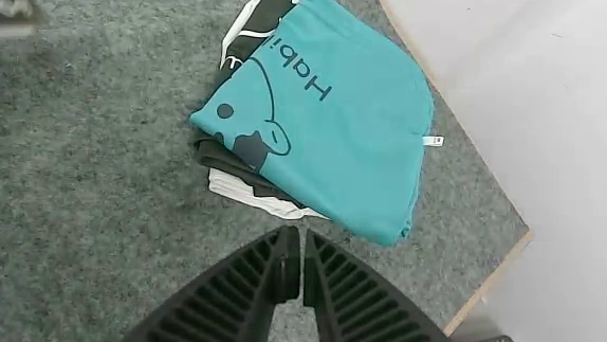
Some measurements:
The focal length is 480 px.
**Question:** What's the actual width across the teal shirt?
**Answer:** My estimate is 13.9 centimetres.

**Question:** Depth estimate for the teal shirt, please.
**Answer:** I'd say 32.8 centimetres.

